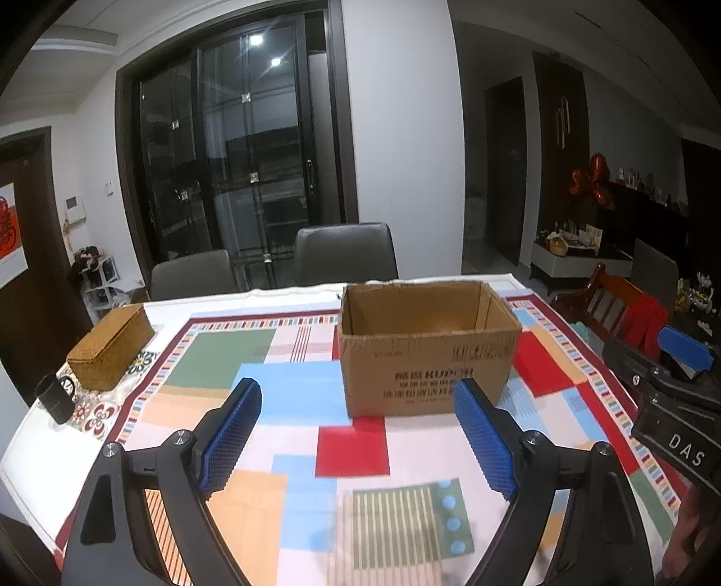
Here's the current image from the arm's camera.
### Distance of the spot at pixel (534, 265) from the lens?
Approximately 7.5 feet.

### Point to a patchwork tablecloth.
(288, 360)

